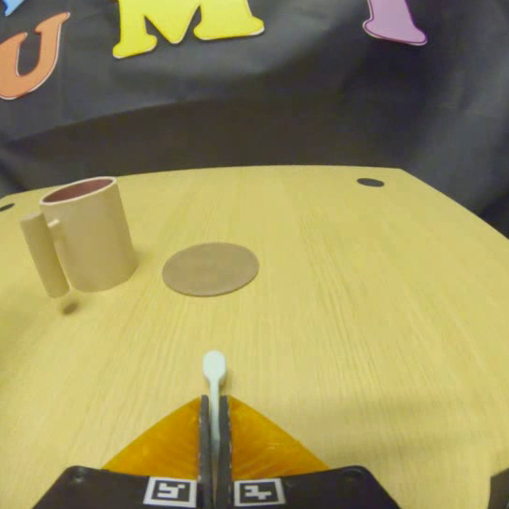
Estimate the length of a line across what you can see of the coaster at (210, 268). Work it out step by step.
Physical size ≈ 8.4 cm
Edges: (163, 269), (259, 269)
Size in pixels = 259 − 163 = 96 px
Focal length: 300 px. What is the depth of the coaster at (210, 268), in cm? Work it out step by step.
Distance = focal length × physical size / size in pixels = 300 × 8.4 / 96 = 26.2 cm
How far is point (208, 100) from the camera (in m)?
0.517
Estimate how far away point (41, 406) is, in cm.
13.7
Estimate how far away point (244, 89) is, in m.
0.490
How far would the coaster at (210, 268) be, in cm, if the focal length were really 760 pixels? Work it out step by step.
Distance = focal length × physical size / size in pixels = 760 × 8.4 / 96 = 66.5 cm
